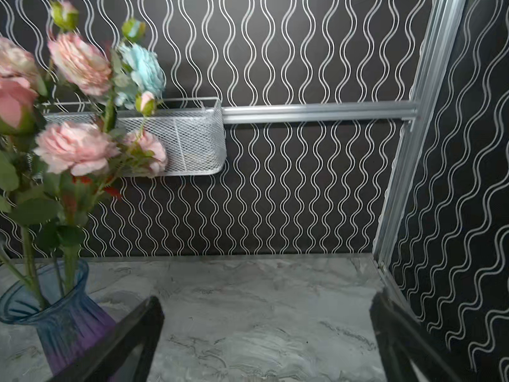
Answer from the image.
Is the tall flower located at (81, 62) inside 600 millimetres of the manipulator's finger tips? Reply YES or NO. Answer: YES.
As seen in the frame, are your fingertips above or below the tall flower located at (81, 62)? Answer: In the frame, the fingertips are below the tall flower located at (81, 62).
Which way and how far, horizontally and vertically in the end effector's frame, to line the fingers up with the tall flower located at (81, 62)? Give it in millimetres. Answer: The in-plane displacement from the gripper axis to the tall flower located at (81, 62) amounts to 236 millimetres left and 96 millimetres up.
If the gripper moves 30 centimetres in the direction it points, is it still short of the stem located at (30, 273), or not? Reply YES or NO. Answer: NO.
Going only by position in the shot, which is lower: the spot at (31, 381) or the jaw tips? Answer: In the shot, the spot at (31, 381) appears lower than the jaw tips.
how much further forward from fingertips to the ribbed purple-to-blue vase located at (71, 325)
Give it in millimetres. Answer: About 139 millimetres, forward only.
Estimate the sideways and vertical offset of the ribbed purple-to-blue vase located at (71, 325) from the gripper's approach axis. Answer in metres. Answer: It's 0.290 metres left and 0.232 metres down in the gripper's frame.
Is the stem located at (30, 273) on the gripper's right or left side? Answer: left
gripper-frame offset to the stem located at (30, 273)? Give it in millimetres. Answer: Using the gripper's own axes, the move from the fingertips to the stem located at (30, 273) is 335 millimetres left, 156 millimetres down and 161 millimetres forward.
